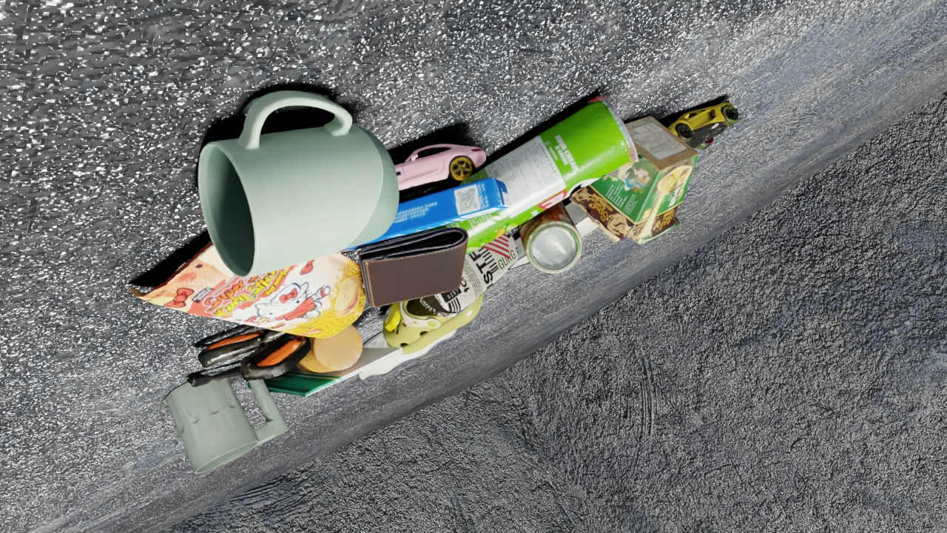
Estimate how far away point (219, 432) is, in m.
0.83
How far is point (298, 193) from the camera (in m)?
0.39
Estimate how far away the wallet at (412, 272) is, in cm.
62.7
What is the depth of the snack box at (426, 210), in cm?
58.4
